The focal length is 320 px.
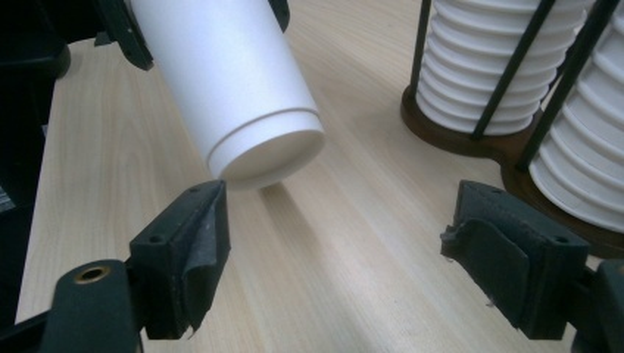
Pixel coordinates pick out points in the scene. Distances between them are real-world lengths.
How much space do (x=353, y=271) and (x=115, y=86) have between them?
0.31 m

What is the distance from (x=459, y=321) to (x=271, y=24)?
0.548 feet

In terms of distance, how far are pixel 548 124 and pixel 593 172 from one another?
0.113ft

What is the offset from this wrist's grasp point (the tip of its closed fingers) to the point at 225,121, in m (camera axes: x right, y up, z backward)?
(-0.045, 0.032, -0.022)

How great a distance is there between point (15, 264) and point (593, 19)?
41.6cm

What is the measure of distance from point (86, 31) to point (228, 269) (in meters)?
0.44

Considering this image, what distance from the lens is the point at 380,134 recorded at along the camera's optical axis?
0.827ft

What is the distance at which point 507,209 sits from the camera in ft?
0.25

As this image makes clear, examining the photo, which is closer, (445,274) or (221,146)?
(221,146)

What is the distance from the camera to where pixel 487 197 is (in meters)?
0.08

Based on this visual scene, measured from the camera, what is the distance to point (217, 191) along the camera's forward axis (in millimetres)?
90

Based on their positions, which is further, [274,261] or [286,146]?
[274,261]

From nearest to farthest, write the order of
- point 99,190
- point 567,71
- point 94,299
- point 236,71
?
1. point 94,299
2. point 236,71
3. point 567,71
4. point 99,190

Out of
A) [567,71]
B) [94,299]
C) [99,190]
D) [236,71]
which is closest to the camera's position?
[94,299]

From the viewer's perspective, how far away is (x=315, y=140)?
6.02 inches

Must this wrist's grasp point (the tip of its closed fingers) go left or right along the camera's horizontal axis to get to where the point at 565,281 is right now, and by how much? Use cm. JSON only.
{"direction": "right", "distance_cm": 4.3}

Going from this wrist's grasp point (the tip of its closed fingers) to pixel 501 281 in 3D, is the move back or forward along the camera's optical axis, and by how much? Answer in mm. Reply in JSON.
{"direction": "back", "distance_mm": 36}

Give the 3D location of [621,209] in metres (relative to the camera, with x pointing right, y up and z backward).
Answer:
(0.152, -0.016, -0.155)

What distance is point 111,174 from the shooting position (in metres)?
0.24

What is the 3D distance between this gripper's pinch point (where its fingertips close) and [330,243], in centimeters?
7.9

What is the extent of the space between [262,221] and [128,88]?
0.23 meters

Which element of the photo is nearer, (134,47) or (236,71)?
(236,71)

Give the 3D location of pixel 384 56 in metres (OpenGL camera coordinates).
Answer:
(0.080, 0.132, -0.346)

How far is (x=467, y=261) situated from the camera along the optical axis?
91 mm

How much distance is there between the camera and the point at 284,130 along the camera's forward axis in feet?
0.44

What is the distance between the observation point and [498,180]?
21.2cm

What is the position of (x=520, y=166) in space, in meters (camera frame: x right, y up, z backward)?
(0.132, 0.007, -0.200)
